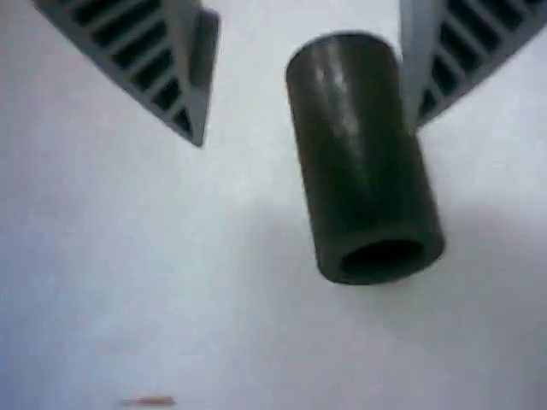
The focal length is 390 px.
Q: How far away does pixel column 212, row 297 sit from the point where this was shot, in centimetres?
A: Close to 17.5 cm.
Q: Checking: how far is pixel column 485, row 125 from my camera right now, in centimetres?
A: Maybe 13.0 cm.
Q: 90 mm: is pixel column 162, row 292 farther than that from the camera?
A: Yes
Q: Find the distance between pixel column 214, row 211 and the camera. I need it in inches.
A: Roughly 6.0 in.
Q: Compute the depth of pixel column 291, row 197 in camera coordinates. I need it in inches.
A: 5.8 in, roughly.
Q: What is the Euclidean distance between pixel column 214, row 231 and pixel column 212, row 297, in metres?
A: My estimate is 0.036 m.
